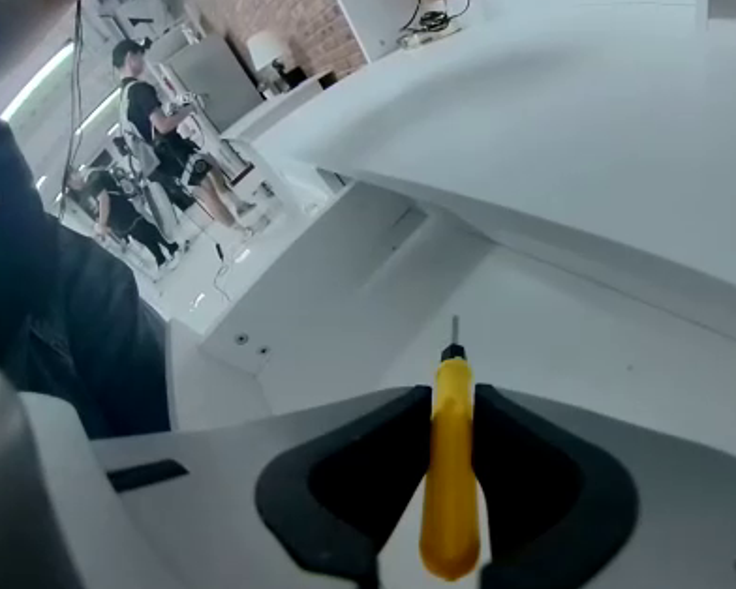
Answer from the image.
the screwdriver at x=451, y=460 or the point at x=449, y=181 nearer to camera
the screwdriver at x=451, y=460

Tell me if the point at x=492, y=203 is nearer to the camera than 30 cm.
yes

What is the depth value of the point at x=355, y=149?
approximately 24.9 cm

